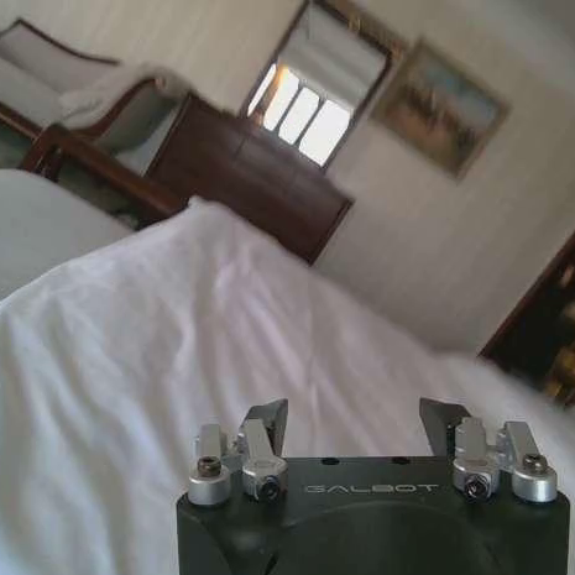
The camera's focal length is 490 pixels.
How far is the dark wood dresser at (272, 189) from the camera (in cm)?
293.0
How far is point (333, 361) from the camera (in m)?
0.914
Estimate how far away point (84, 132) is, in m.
2.564
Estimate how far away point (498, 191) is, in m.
3.536
